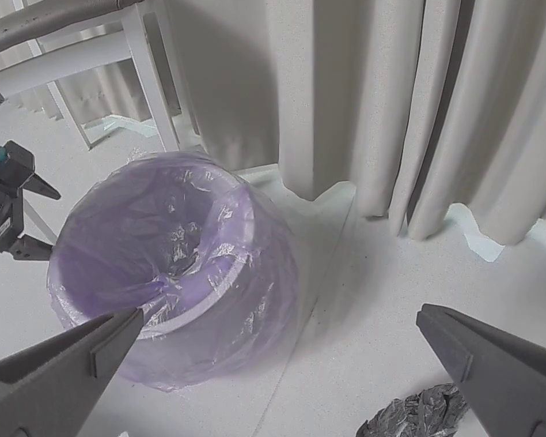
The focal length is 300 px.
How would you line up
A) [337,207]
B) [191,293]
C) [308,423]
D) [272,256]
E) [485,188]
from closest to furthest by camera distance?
[191,293] → [272,256] → [308,423] → [485,188] → [337,207]

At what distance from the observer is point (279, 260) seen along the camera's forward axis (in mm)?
304

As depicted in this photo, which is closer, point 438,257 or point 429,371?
point 429,371

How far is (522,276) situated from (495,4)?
19.13 inches

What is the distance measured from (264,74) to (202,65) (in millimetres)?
113

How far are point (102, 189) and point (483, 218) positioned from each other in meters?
0.62

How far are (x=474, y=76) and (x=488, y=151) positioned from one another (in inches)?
8.67

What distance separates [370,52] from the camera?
383 mm

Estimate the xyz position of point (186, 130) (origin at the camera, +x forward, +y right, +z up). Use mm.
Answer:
(813, -252, 247)

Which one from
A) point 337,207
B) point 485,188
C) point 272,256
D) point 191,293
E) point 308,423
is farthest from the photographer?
point 337,207

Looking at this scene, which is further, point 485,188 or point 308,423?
point 485,188

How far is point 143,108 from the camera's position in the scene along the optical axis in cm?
80.4

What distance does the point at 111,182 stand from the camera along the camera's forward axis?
0.35 meters

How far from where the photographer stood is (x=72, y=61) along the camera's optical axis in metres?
0.31

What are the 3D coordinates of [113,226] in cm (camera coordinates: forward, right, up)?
(35.6, -20.3, -1.5)

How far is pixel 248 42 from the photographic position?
1.453 ft

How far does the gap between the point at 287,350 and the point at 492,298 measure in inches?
14.27

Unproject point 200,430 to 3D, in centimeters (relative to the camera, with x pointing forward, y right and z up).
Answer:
(38.0, -10.1, -30.3)

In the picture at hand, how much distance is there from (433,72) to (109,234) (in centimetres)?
43.7

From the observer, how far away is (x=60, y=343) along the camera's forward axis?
0.06 m

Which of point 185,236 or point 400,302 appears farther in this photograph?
point 400,302

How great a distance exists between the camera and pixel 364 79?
42.7 cm

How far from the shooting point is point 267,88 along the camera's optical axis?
51.7 cm
